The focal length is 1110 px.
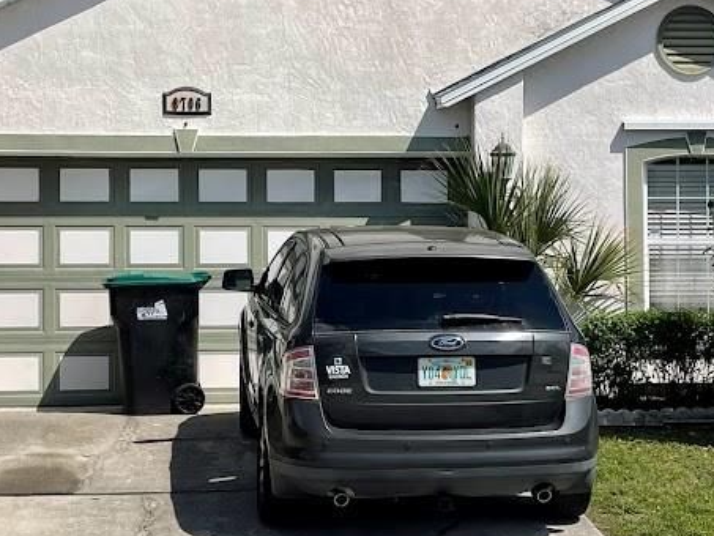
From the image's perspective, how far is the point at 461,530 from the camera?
6.59 metres

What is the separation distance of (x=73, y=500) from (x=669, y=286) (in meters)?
6.08

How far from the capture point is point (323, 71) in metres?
10.9

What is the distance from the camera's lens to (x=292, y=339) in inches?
233

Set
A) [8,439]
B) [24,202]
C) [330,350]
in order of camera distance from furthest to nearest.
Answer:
[24,202], [8,439], [330,350]

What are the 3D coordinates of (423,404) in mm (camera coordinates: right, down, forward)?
(348, 715, 5812)

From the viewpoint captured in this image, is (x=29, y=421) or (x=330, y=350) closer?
(x=330, y=350)

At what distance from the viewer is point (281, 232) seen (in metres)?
10.9

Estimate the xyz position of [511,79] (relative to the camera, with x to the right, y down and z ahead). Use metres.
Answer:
(1.44, -1.75, 10.39)

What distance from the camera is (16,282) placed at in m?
10.7

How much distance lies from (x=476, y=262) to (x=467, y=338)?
1.61 ft

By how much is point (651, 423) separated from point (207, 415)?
13.1 feet

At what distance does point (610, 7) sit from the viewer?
1039 cm

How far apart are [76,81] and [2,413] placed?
3218 mm

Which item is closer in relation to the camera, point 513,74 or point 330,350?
point 330,350

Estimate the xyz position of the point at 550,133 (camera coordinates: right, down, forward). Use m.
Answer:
(1.85, -1.28, 10.59)

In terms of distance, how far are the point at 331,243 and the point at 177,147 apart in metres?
4.70

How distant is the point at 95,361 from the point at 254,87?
10.0 ft

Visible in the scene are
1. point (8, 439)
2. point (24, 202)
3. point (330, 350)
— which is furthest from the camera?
point (24, 202)

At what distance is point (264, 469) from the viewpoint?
6515mm

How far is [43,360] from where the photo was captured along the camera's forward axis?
1069cm

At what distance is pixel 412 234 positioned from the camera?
21.7 ft

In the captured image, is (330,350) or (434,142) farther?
(434,142)
